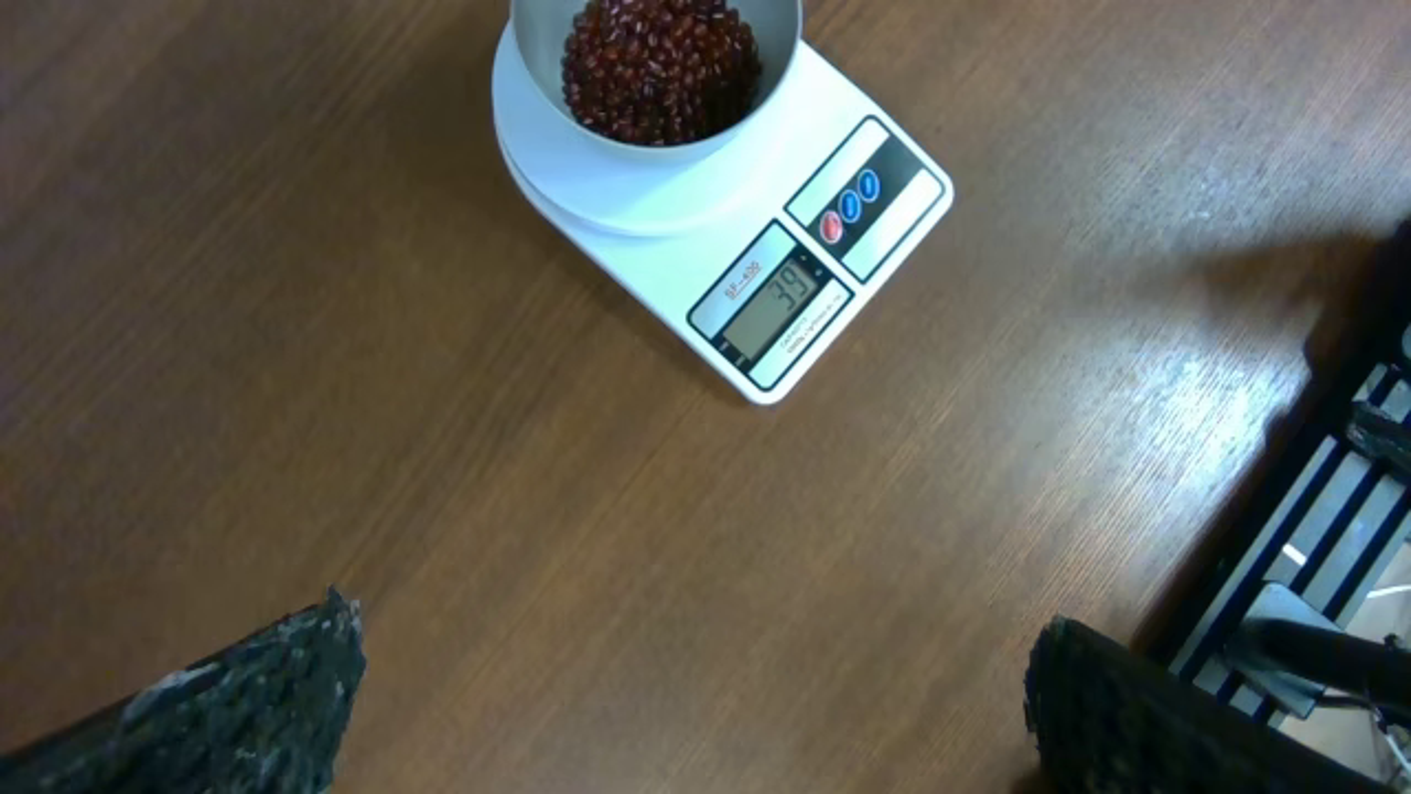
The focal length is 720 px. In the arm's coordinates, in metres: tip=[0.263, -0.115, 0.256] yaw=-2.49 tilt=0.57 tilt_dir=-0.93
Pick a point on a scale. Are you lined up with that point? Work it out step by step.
Scale: at (752, 239)
Spot straight below the gripper: (701, 524)
Gap right in the picture ≈ 0.023 m
Gap up in the picture ≈ 0.139 m
Picture right, in the arm's axes = (cos(yaw), sin(yaw)) = (cos(-2.49), sin(-2.49)) = (-0.795, -0.606)
Picture up, in the arm's axes = (-sin(yaw), cos(yaw)) = (0.606, -0.795)
Move = gap right × picture right + gap up × picture up = 0.023 × (-0.795, -0.606) + 0.139 × (0.606, -0.795) = (0.066, -0.124) m
New position = tip + move = (0.263, -0.115) + (0.066, -0.124) = (0.329, -0.239) m
Distance to move = √(0.066² + (-0.124)²) = 0.140 m
Lined up (within 0.02 m)? 0.140 ≥ 0.02, so no
